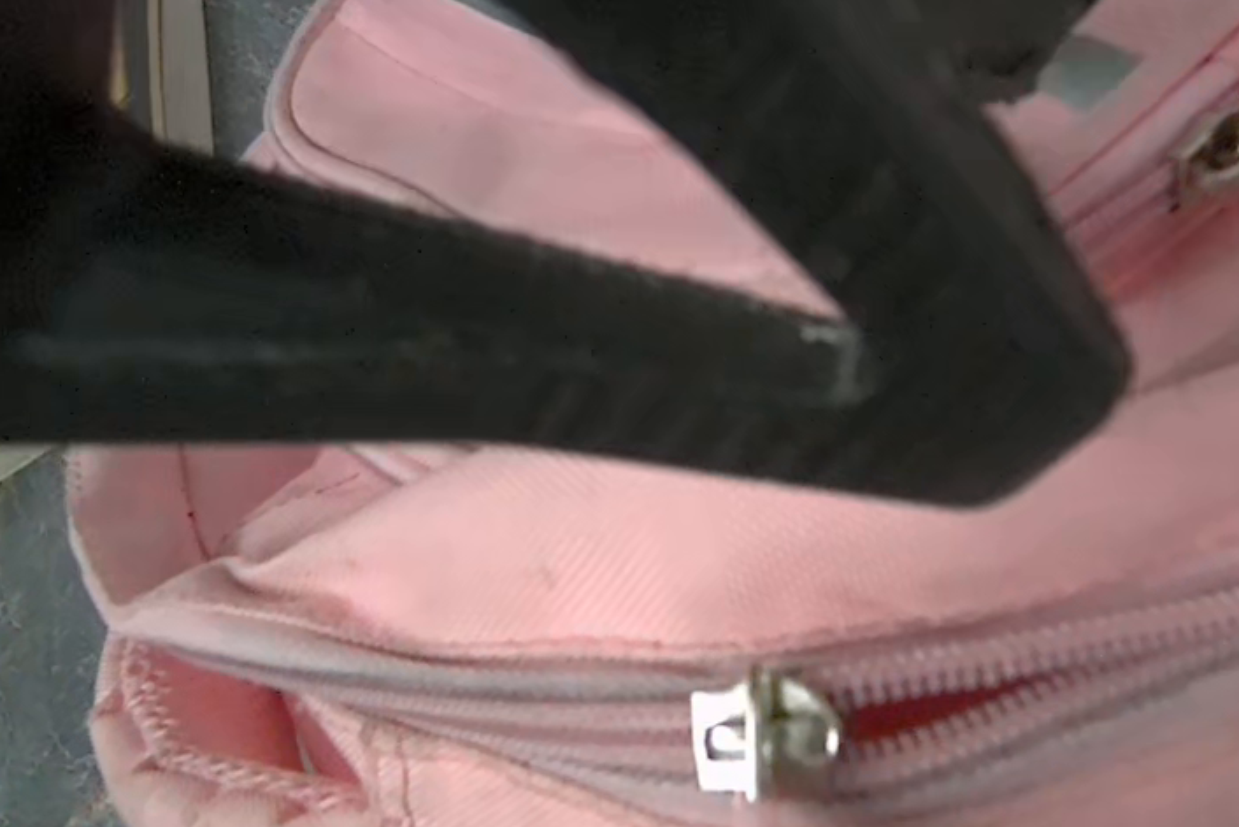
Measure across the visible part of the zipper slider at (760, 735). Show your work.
True size ≈ 1.3 cm
Edges: (694, 758), (836, 709)
Apparent size = sqrt((836 - 694)^2 + (758 - 709)^2) = 150 px
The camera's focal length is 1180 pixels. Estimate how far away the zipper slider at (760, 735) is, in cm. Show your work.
Depth = focal length * true size / apparent size = 1180 * 1.3 / 150 = 10.2 cm
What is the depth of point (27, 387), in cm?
6.4
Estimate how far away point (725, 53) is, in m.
0.051
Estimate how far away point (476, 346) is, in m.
0.068
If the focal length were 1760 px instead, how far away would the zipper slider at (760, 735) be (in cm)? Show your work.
Depth = focal length * true size / apparent size = 1760 * 1.3 / 150 = 15.3 cm
